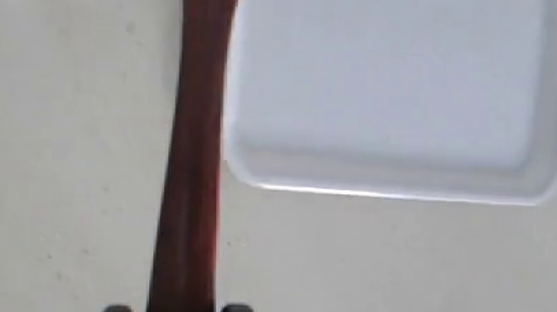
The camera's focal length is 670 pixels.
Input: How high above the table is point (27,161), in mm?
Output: 0 millimeters
